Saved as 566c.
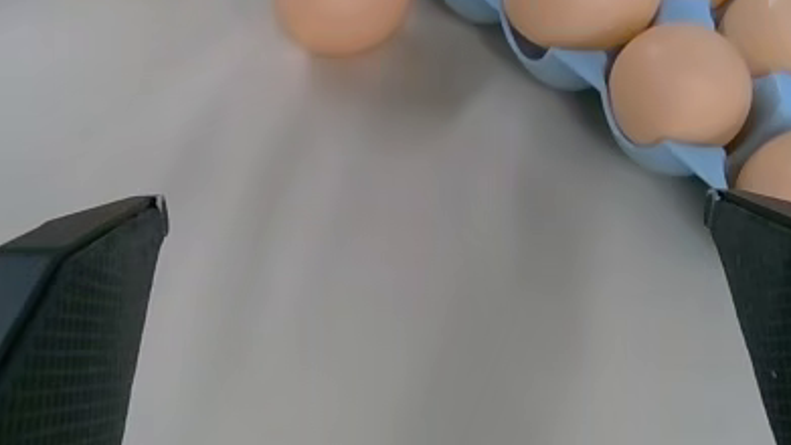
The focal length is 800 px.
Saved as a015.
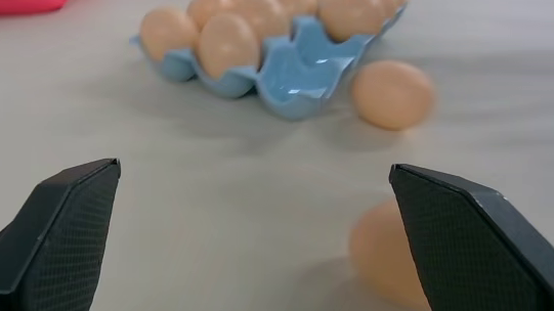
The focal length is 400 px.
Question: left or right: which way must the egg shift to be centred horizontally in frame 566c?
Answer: Left

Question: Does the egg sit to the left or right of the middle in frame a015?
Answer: Left

